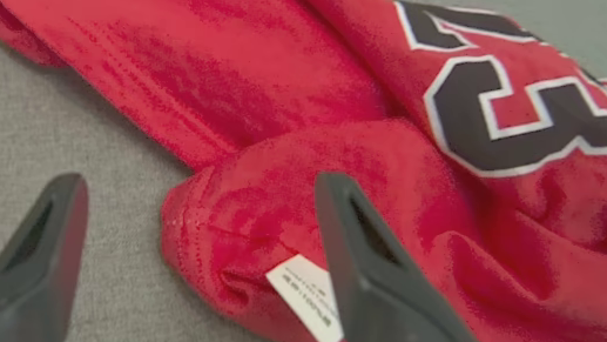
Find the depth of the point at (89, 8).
That's 20.1 cm.
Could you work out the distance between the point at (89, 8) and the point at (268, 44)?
Around 6.7 cm, point to point.
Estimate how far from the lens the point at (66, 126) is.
Close to 20.4 cm.
